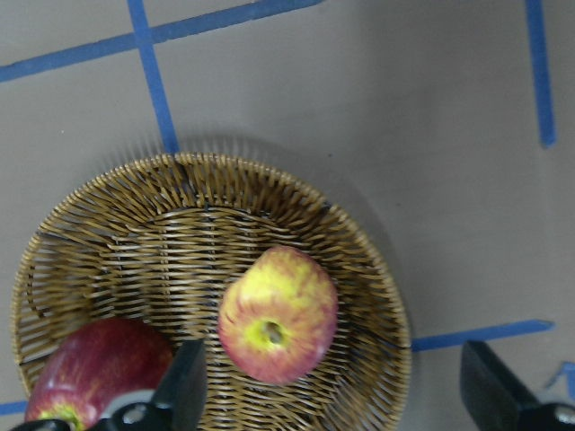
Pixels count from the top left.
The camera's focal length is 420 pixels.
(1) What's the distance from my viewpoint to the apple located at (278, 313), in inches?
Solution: 8 inches
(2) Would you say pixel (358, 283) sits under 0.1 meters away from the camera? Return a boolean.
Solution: False
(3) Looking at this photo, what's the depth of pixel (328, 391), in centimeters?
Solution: 29 centimeters
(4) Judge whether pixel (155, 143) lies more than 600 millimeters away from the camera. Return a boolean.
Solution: False
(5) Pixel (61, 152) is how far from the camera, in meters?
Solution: 0.28 meters
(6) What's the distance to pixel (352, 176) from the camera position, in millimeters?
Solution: 273 millimeters
